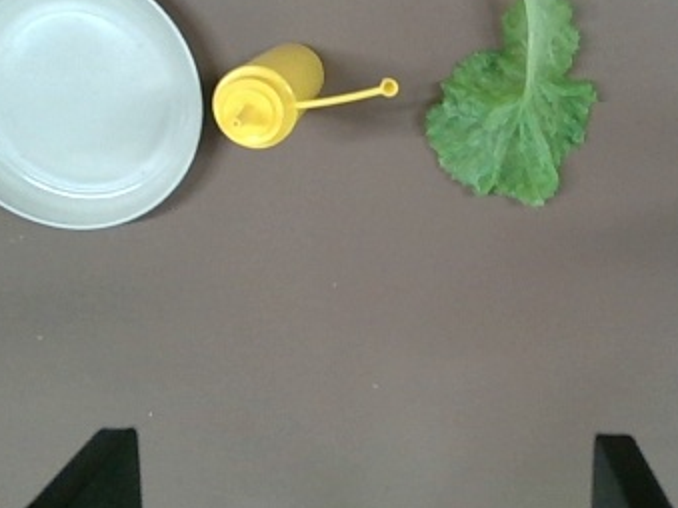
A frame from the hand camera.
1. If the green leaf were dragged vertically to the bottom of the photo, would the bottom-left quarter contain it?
no
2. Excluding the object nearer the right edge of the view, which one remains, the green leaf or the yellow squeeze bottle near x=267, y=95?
the yellow squeeze bottle
